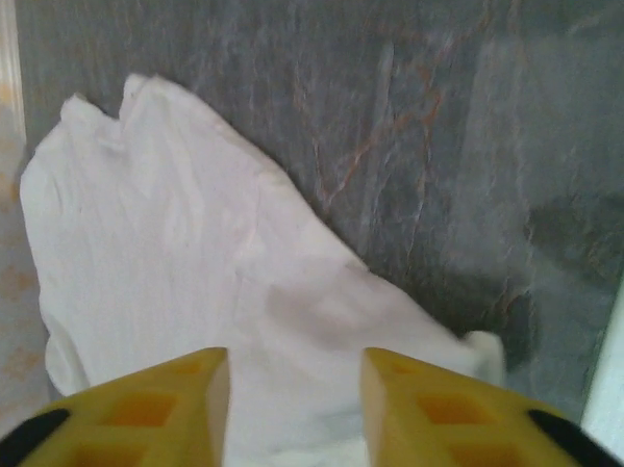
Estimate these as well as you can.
Along the tool axis, the cloth @ column 178, row 245 sits beyond the tool tip by 218 millimetres.
The lateral correction needed for the cloth @ column 178, row 245 is to the left.
